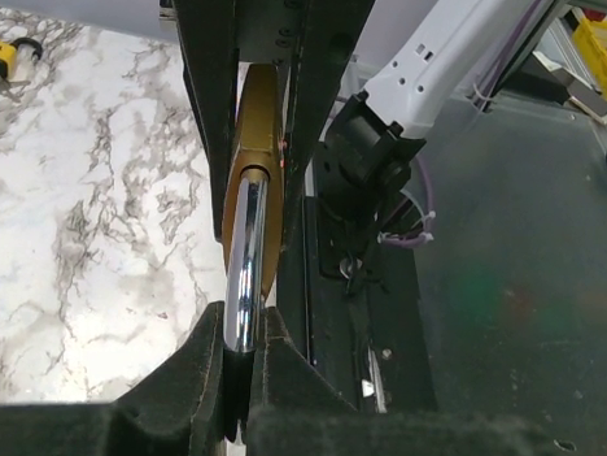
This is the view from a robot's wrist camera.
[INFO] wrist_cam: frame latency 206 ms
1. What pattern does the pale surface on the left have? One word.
Marble
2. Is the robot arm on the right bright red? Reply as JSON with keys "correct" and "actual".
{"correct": false, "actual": "white and black"}
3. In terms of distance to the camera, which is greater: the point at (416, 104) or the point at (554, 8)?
point at (554, 8)
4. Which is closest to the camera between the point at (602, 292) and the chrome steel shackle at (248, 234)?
chrome steel shackle at (248, 234)
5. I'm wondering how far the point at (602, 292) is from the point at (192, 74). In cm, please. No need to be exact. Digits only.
66
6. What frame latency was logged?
206 ms
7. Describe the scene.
Dark gripper jaws hold a brass-coloured object with a shiny silver metal part, seen close up and edge-on. A white surface with grey veining lies to the left, with a yellow and black item near its corner. To the right are a white and black robot arm and a dull grey-green surface.
